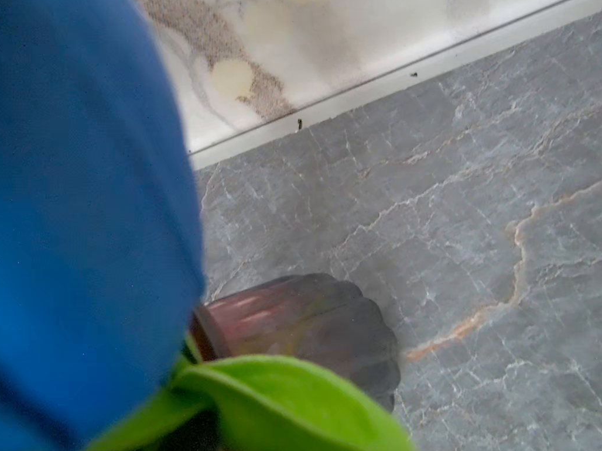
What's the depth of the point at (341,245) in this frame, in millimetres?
approximately 322 millimetres
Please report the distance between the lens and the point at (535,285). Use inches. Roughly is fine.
approximately 11 inches
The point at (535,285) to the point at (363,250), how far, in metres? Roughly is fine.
approximately 0.10 metres
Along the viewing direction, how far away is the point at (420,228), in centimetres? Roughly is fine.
approximately 31 centimetres
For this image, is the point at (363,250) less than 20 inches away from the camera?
yes
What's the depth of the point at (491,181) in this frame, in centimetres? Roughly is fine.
approximately 30 centimetres
